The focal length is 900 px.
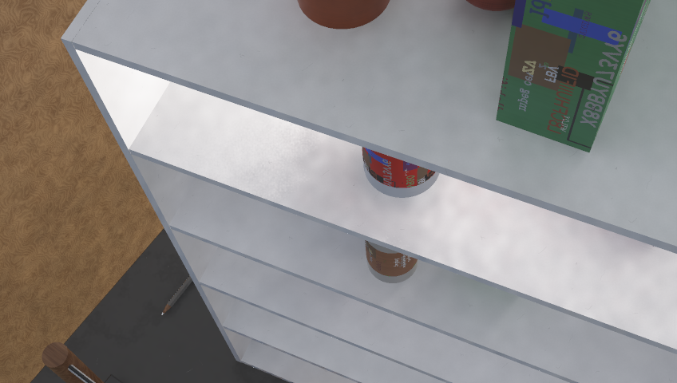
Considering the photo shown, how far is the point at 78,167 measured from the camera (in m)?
1.44

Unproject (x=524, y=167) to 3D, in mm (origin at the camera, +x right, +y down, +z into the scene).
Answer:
(104, -14, 499)

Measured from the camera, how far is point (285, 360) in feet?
3.73

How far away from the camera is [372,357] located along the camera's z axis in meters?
0.99

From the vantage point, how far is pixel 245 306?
1033 millimetres

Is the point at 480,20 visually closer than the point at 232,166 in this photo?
Yes

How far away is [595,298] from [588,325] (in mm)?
136

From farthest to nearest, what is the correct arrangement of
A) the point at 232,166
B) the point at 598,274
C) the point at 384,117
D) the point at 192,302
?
the point at 192,302, the point at 232,166, the point at 598,274, the point at 384,117

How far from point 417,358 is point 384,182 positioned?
0.28 m

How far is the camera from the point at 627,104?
1.686 feet

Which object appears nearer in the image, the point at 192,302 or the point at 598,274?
the point at 598,274

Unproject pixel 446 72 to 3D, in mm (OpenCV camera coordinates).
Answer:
(64, -71, 533)

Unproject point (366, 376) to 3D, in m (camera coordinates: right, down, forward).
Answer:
(0.030, 0.203, 0.986)

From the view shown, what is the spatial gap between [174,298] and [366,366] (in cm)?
31.9

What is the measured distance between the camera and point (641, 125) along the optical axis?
0.51m

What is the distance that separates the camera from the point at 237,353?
3.658ft

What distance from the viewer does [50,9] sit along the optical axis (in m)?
1.20

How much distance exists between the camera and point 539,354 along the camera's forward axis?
2.351ft

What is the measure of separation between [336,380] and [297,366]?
0.05 meters

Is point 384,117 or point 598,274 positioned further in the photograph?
point 598,274

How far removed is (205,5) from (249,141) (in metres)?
0.13

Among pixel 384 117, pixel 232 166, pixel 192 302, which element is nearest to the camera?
pixel 384 117

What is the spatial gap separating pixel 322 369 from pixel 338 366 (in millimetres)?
139
